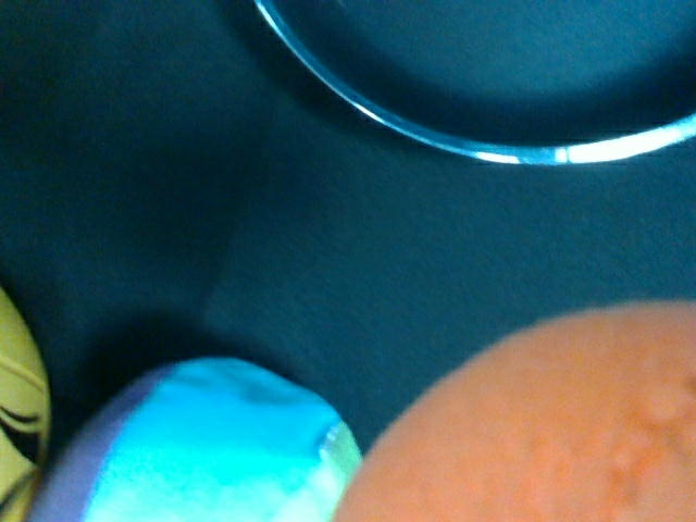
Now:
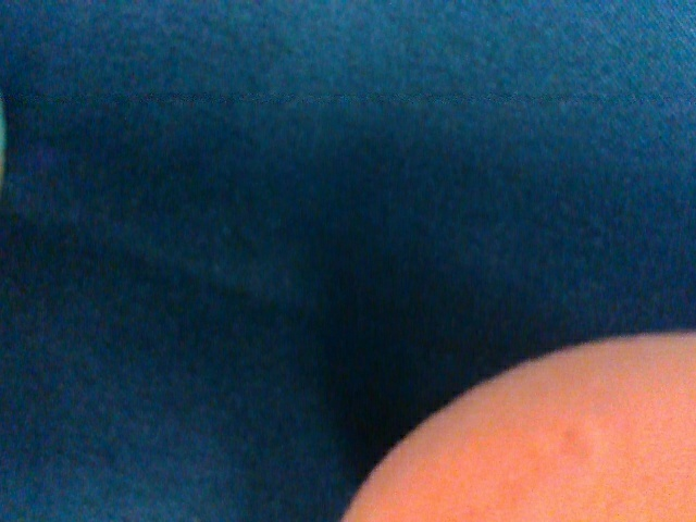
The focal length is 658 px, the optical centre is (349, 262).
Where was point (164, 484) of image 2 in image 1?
out of view
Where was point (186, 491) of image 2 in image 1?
out of view
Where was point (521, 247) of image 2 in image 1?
out of view
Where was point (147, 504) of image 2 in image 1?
out of view
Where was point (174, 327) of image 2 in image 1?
out of view
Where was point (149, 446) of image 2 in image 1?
out of view
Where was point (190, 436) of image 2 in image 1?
out of view
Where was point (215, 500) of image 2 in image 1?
out of view
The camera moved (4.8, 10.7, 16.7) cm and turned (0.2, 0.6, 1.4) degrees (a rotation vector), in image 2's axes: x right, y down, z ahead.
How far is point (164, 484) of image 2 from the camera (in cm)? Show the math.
In image 1: out of view, so can't triangulate
Depth: about 9.8 cm
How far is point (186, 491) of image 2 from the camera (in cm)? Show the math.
In image 1: out of view, so can't triangulate
Depth: about 9.8 cm
